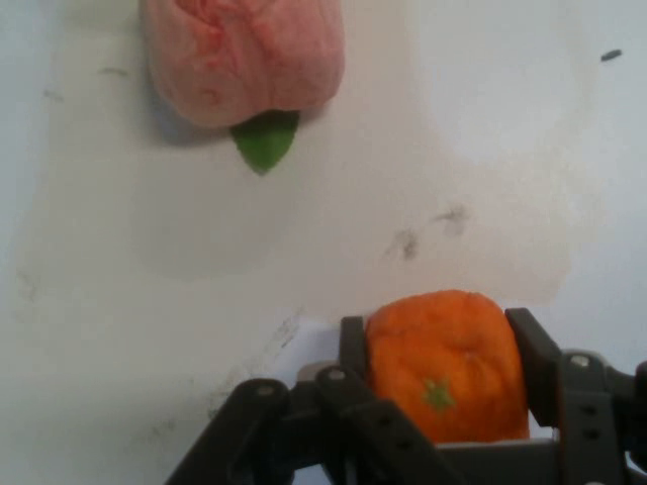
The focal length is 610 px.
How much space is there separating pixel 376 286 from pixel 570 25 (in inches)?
4.75

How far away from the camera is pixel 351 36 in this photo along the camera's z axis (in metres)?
0.23

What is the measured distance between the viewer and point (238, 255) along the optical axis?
0.22 meters

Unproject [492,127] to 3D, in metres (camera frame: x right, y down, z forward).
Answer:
(0.062, -0.042, 0.226)

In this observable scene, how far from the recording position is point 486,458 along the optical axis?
4.25 inches

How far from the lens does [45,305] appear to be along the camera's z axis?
8.88 inches

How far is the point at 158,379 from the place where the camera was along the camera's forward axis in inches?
8.70

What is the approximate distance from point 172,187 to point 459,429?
135 millimetres

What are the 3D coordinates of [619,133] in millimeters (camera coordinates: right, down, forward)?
(107, -39, 224)

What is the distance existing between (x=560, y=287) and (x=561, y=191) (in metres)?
0.04

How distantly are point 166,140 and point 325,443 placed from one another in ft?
0.46

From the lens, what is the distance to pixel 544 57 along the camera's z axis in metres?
0.23

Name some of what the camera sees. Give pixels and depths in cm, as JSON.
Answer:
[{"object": "soft toy orange", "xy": [445, 369], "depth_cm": 15.5}, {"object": "green leaf", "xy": [265, 141], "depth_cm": 22.7}]

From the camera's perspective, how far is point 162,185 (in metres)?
0.23

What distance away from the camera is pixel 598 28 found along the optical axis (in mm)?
228
